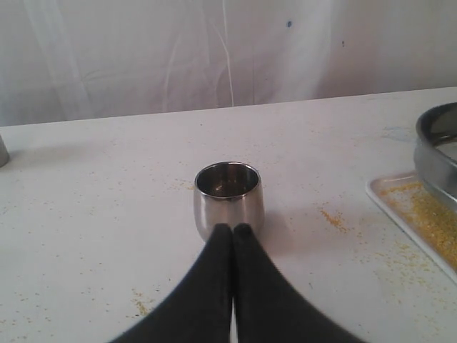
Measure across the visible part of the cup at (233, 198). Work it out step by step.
Real size: about 6.8 cm
Opposite edges: (193, 203), (262, 196)
Size in pixels = sqrt((262 - 193)^2 + (203 - 196)^2) = 69 px
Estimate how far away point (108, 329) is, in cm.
29.3
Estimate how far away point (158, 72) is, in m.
0.753
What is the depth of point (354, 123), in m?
0.616
